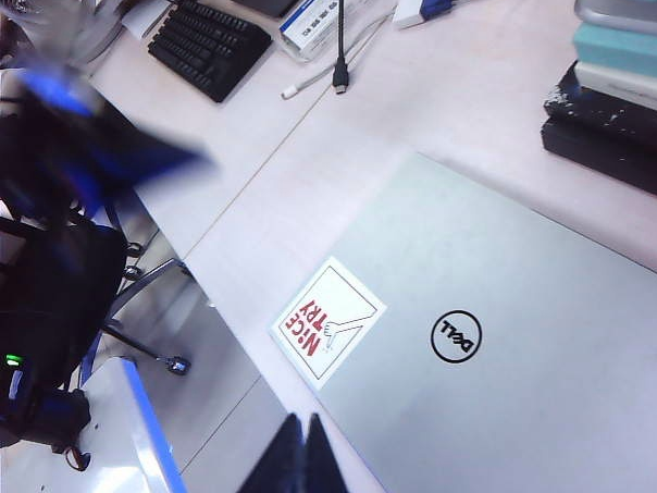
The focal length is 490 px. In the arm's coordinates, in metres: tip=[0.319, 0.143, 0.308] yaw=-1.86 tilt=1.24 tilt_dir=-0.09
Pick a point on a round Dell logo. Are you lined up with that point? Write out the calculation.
Round Dell logo: at (455, 336)
Where the gripper would land if lowered straight down: below the picture
Error right in the picture ~ -0.056 m
Error up in the picture ~ 0.133 m
Picture right, in the arm's axes = (cos(yaw), sin(yaw)) = (cos(-1.86), sin(-1.86)) = (-0.285, -0.958)
Picture up, in the arm's axes = (-sin(yaw), cos(yaw)) = (0.958, -0.285)
Move = error right * picture right + error up * picture up = -0.056 * (-0.285, -0.958) + 0.133 * (0.958, -0.285) = (0.143, 0.016) m
New position = tip + move = (0.319, 0.143) + (0.143, 0.016) = (0.462, 0.159) m
Distance to move = sqrt(0.143**2 + 0.016**2) = 0.144 m
Lined up (within 0.02 m)? 0.144 >= 0.02, so no
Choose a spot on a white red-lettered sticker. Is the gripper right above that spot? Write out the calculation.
White red-lettered sticker: at (325, 321)
Where the gripper would land if lowered straight down: below the picture
Error right in the picture ~ -0.178 m
Error up in the picture ~ 0.174 m
Picture right, in the arm's axes = (cos(yaw), sin(yaw)) = (cos(-1.86), sin(-1.86)) = (-0.285, -0.958)
Picture up, in the arm's axes = (-sin(yaw), cos(yaw)) = (0.958, -0.285)
Move = error right * picture right + error up * picture up = -0.178 * (-0.285, -0.958) + 0.174 * (0.958, -0.285) = (0.217, 0.121) m
New position = tip + move = (0.319, 0.143) + (0.217, 0.121) = (0.536, 0.264) m
Distance to move = sqrt(0.217**2 + 0.121**2) = 0.248 m
Lined up (within 0.02 m)? 0.248 >= 0.02, so no
